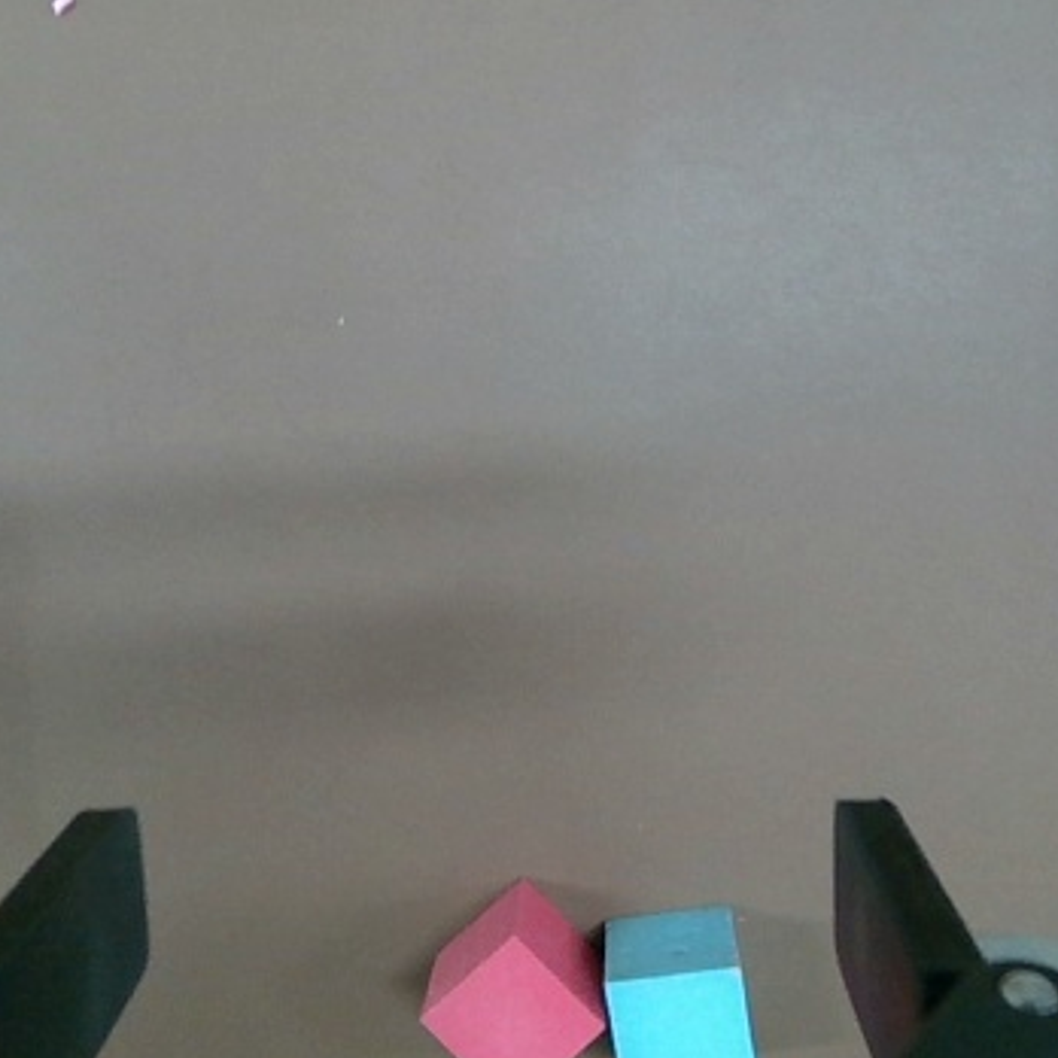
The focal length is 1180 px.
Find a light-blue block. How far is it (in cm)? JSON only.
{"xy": [673, 971], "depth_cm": 52.6}
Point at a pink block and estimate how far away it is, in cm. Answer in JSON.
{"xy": [518, 980], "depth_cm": 52.0}
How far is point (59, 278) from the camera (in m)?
0.567
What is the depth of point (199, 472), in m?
0.570
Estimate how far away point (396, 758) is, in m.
0.573
